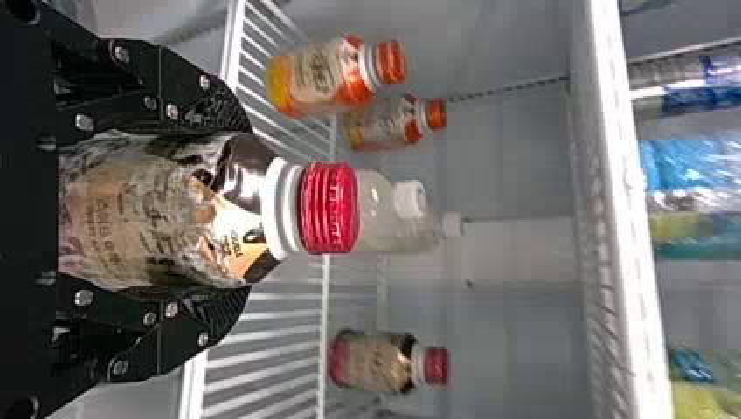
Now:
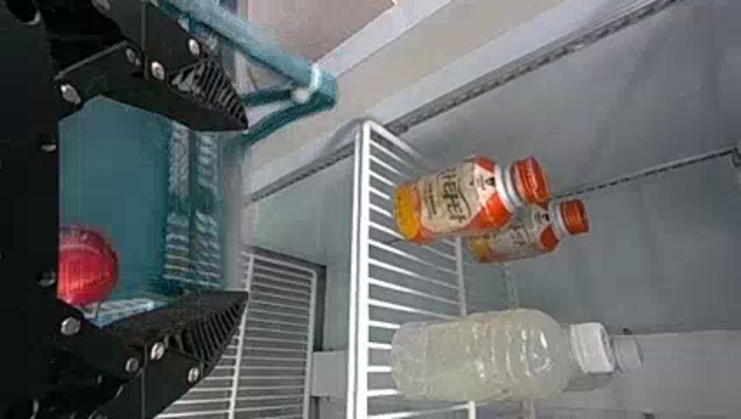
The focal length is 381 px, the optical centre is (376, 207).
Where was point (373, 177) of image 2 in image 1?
[245, 40]
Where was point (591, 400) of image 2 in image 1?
[431, 273]
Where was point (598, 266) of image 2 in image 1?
[456, 167]
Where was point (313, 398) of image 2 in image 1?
hidden
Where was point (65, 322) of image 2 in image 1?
on the gripper
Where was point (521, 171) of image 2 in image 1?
[381, 50]
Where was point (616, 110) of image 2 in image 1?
[480, 17]
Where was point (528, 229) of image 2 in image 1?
[395, 121]
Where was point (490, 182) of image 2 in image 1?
[353, 57]
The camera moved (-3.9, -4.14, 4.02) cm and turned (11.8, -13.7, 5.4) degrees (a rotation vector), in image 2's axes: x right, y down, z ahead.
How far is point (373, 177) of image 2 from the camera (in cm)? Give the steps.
Match in image 1: (245, 40)
Lens distortion: small
Without the rotation = (245, 40) rotated by (-11.8, 13.7, -5.4) degrees = (336, 140)
Parallax in x = 336 - 373 = -37 px
Pixels from centre = 336 - 376 = -40 px
Depth = (focal length * move right - pixels from centre * move ahead) / parallax = (381 * (-3.9) - (-40) * 4.02) / (-37) = (-1485.9 - (-160.8)) / (-37) = -1325.1 / (-37) = 35.8 cm
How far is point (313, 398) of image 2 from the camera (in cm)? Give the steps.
Match in image 1: hidden, so can't triangulate
Depth by eye ~ 80.4 cm
